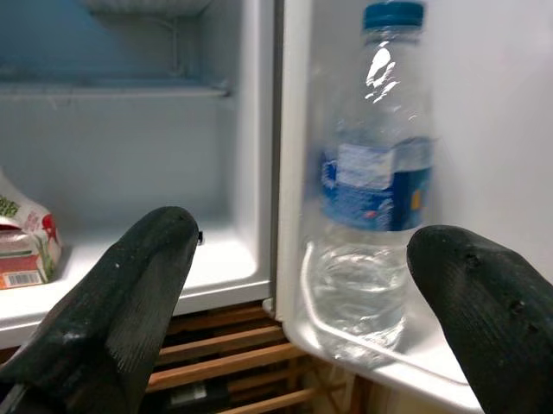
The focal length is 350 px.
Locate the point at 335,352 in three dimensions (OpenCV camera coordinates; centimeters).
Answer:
(3.9, 9.9, 22.9)

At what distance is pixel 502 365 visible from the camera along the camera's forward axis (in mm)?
65

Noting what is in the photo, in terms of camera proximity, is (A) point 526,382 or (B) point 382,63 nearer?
(A) point 526,382

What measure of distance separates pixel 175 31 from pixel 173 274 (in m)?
0.580

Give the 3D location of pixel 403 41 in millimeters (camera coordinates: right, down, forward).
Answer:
(62, -78, 170)

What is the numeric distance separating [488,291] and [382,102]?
129 mm

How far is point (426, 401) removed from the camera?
0.216 m

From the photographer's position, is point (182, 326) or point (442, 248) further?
point (182, 326)

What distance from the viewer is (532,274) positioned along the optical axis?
6.6cm

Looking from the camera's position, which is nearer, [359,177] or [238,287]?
[359,177]

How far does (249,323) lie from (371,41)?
31.6cm

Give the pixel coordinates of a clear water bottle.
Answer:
[371,173]

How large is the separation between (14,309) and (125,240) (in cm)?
34.9

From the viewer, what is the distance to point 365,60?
0.177 m

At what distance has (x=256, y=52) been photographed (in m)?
0.306

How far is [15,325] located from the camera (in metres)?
0.320

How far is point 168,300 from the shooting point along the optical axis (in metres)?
0.081

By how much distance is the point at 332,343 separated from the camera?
22.9 centimetres
